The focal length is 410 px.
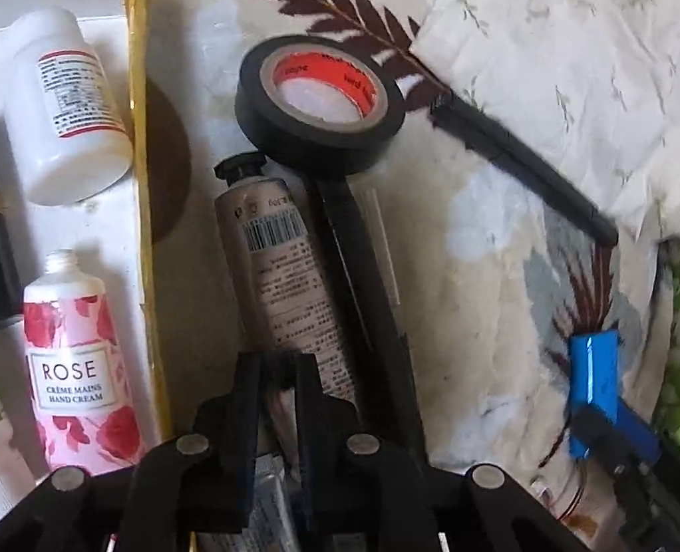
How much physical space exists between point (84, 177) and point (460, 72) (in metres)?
0.164

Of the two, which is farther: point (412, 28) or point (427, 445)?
point (412, 28)

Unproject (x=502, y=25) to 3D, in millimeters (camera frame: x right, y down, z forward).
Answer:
(87, -122, 167)

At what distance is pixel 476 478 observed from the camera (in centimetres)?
7.2

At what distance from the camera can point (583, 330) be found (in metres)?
0.195

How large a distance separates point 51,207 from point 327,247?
0.092m

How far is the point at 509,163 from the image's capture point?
6.92 inches

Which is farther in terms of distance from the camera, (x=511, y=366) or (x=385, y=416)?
(x=511, y=366)

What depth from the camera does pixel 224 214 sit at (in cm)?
12.3

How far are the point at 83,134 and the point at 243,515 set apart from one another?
95 millimetres

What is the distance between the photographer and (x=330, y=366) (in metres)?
0.123

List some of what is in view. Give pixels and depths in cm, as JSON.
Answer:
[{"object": "yellow-edged tray", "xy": [140, 86], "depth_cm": 9.1}, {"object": "grey tube", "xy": [280, 259], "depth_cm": 12.1}, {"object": "tape roll", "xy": [320, 99], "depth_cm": 15.1}]

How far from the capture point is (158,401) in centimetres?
8.5

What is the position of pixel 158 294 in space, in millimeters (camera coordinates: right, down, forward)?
(-57, 6, 120)

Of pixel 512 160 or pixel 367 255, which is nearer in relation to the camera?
pixel 367 255

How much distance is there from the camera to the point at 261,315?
0.122 meters

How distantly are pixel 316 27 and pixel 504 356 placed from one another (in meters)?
0.165

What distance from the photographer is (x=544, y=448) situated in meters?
0.175
